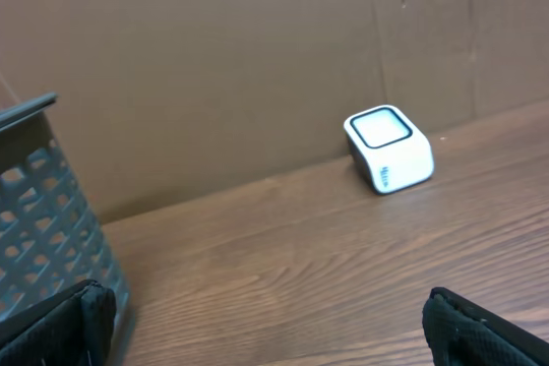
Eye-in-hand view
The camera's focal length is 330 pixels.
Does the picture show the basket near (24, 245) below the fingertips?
Nope.
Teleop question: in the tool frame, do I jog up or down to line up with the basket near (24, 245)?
Down.
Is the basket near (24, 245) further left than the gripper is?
Yep.
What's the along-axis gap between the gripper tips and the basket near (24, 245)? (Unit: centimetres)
Approximately 14.4 cm.
